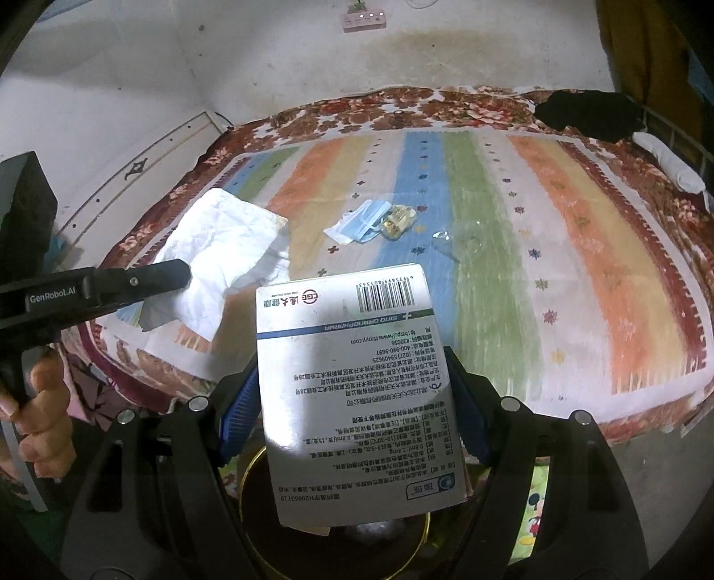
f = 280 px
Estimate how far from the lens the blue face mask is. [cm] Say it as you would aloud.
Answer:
forty-six centimetres
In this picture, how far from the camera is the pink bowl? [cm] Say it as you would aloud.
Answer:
not in this picture
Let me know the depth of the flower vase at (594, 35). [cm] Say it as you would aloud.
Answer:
flower vase not found
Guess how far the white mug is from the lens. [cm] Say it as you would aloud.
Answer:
no white mug visible
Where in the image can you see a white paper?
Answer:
(219, 249)
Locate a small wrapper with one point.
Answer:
(396, 220)
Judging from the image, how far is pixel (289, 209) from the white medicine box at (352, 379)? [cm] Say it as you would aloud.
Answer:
fifty-seven centimetres
